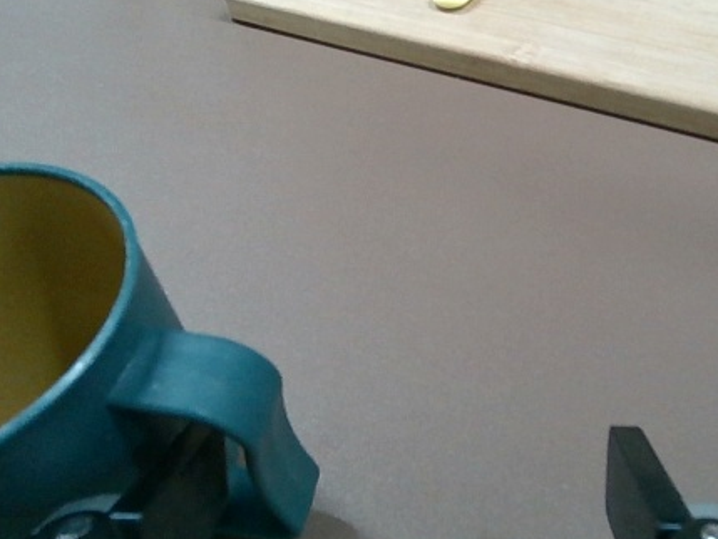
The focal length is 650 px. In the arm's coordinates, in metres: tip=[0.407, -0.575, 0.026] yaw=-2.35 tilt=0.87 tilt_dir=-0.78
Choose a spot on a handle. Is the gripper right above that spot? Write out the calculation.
Handle: at (210, 380)
Where the gripper would land: (425, 515)
Error right in the picture: about -0.038 m
Error up in the picture: about -0.005 m, ignoring height (the point only appears above the landing spot because of the viewpoint)
Picture right, in the arm's axes = (cos(yaw), sin(yaw)) = (cos(-2.35), sin(-2.35)) = (-0.703, -0.711)
Picture up, in the arm's axes = (-sin(yaw), cos(yaw)) = (0.711, -0.703)
Move = error right * picture right + error up * picture up = -0.038 * (-0.703, -0.711) + (-0.005) * (0.711, -0.703) = (0.023, 0.031) m
Goal = tip + move = (0.407, -0.575) + (0.023, 0.031) = (0.430, -0.544) m
Distance to move = sqrt(0.023^2 + 0.031^2) = 0.039 m
Lined up (within 0.02 m)? 0.039 >= 0.02, so no
